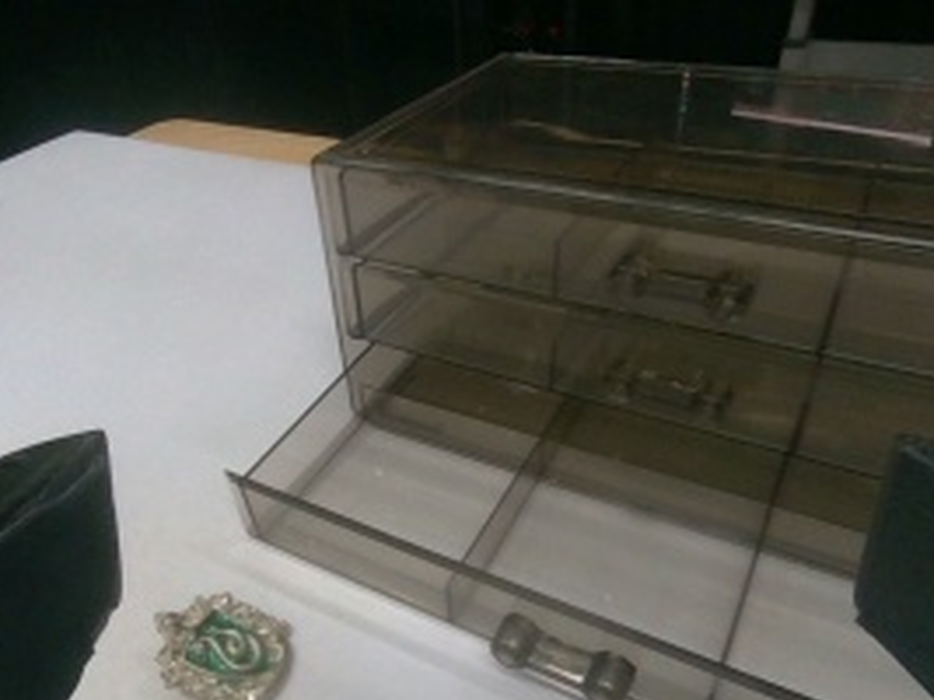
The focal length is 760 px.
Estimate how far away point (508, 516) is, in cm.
24.3
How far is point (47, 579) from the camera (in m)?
0.071
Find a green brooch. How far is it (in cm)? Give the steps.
Pixel: (225, 649)
Endpoints: (160, 620), (282, 681)
Apparent span = sqrt((282 - 160)^2 + (681 - 620)^2) = 136 px
Actual span ≈ 3.8 cm
Depth = focal length * actual span / apparent span = 760 * 3.8 / 136 = 21.2 cm
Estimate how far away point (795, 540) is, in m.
0.228
